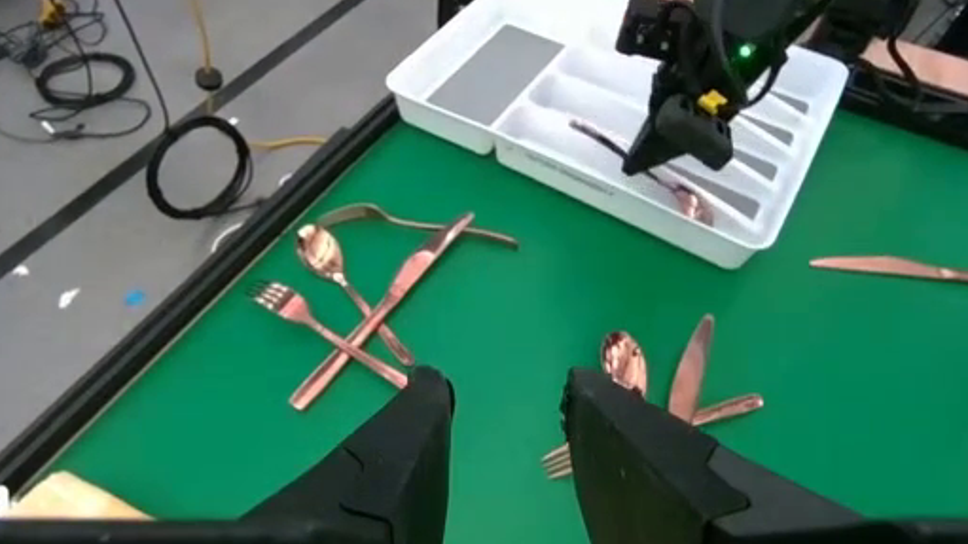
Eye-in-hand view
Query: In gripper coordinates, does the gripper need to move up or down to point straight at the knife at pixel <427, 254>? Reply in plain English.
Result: To aim directly at the knife at pixel <427, 254>, the end effector must shift, in its own frame, down.
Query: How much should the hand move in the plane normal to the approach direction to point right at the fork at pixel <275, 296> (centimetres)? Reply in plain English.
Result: The sideways and vertical offset from the gripper's axis to the fork at pixel <275, 296> is 15.3 cm left and 11.5 cm down.
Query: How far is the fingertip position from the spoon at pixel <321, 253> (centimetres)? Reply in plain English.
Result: From the end effector fingertips to the spoon at pixel <321, 253> it is 43.8 cm.
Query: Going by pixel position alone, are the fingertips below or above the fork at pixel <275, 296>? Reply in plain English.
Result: The fingertips appear below the fork at pixel <275, 296> in the photo.
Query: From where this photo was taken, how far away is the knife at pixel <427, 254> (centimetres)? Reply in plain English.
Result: The estimated depth of the knife at pixel <427, 254> from the camera is 53.4 cm.
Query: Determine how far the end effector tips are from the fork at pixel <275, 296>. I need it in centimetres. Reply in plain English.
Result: The Euclidean distance from the gripper fingertips to the fork at pixel <275, 296> is 41.8 cm.
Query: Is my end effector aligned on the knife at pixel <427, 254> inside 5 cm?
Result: no
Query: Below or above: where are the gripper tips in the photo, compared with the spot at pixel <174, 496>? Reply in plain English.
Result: The gripper tips appear above the spot at pixel <174, 496> in the photo.
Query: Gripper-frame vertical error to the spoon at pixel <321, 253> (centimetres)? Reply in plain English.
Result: The TCP, moving up or down in the gripper's frame to center on the spoon at pixel <321, 253>, needs to go 8.9 cm down.
